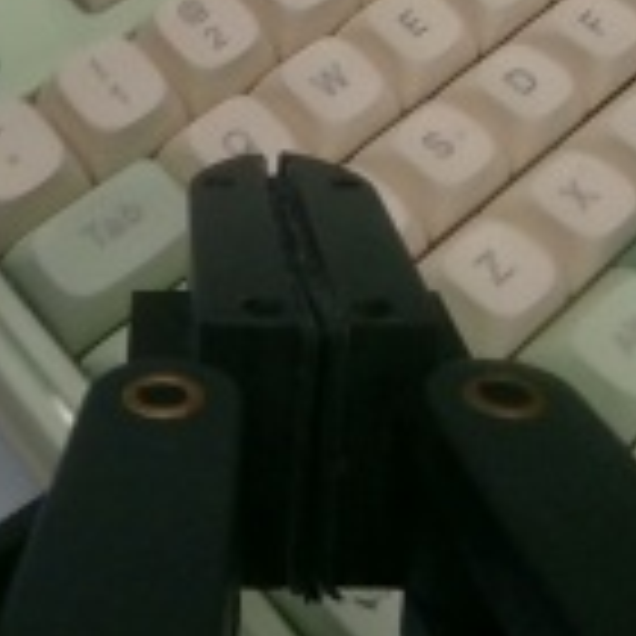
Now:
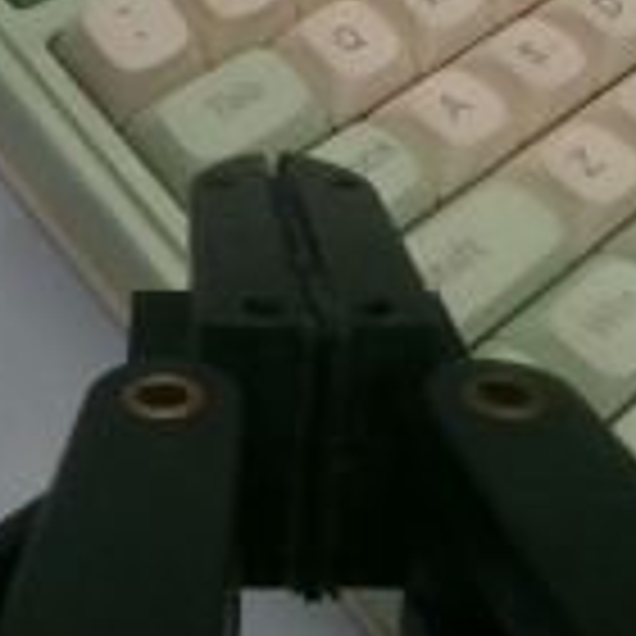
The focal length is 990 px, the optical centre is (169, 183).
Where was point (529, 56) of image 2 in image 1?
[434, 148]
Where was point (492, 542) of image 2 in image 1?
on the gripper
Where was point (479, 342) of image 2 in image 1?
hidden
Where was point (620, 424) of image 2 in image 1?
hidden
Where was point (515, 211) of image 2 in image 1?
hidden
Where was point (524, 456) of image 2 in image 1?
on the gripper
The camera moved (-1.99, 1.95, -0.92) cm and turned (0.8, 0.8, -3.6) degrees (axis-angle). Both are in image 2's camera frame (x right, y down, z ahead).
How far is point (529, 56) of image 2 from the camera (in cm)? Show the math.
Match in image 1: (434, 148)
Lens distortion: small
Without the rotation = (434, 148) rotated by (-0.8, -0.8, 3.6) degrees = (420, 178)
Disparity in y = 178 − 56 = 122 px
Pixels from centre = 178 − 183 = -5 px
Depth = (focal length × move down − pixels from centre × move ahead) / disparity = (990 × 1.95 − (-5) × (-0.92)) / 122 = (1930.5 − 4.6) / 122 = 1925.9 / 122 = 15.8 cm
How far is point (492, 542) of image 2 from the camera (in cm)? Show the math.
Match in image 1: it moves with the camera, so can't triangulate
Estimated depth ≈ 5.8 cm
